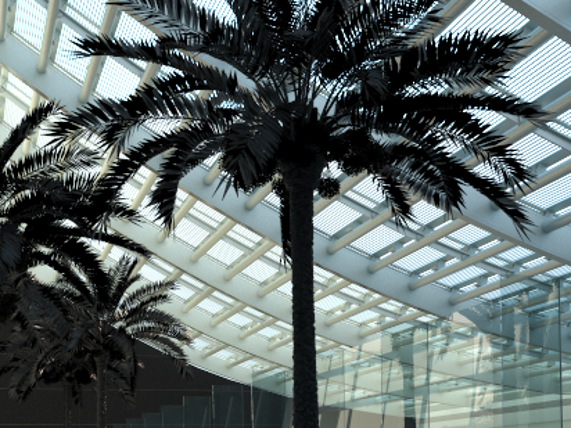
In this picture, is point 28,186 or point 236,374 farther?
point 236,374

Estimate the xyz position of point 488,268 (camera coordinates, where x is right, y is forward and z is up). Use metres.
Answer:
(3.81, 22.83, -1.02)

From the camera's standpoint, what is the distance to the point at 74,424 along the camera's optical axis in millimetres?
41390

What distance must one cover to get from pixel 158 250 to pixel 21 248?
1291 cm

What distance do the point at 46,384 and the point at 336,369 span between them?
25211 millimetres

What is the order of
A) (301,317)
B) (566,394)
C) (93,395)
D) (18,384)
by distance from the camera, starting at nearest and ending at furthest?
(566,394), (301,317), (18,384), (93,395)

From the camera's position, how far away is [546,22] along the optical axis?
13.6 meters

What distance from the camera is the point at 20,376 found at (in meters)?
41.3

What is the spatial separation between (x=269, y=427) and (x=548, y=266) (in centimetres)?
661

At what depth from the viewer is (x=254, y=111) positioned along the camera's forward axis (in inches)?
446

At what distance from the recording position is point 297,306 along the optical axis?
1264 cm

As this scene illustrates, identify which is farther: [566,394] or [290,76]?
[290,76]

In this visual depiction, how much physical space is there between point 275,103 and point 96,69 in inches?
450

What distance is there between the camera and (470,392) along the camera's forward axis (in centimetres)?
1121

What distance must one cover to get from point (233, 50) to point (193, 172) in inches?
515

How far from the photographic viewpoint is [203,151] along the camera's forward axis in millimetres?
14094

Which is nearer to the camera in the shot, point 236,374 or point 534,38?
point 534,38

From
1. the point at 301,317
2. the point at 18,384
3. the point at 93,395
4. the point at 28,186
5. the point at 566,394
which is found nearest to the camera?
the point at 566,394

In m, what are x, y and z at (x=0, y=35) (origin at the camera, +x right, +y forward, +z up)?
(-5.41, 24.02, 3.31)

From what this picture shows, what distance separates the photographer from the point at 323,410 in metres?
14.8

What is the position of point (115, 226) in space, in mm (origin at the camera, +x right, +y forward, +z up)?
(-4195, 30351, -344)

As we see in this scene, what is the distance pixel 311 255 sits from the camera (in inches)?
502

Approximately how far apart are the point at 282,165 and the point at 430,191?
253 centimetres
